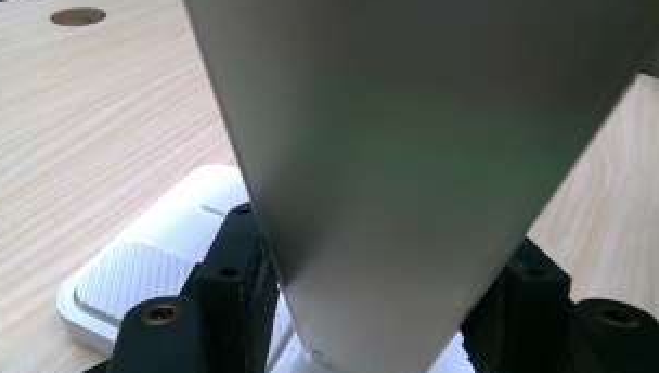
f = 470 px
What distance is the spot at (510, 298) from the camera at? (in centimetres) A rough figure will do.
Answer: 8 centimetres.
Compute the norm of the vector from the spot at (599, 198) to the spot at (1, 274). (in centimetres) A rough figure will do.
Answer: 33 centimetres.
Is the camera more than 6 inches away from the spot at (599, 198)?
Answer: Yep.
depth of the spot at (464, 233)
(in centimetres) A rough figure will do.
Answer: 6 centimetres.
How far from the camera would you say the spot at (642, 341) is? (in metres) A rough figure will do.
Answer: 0.06 metres.
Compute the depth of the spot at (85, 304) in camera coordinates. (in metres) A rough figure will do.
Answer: 0.19 metres.
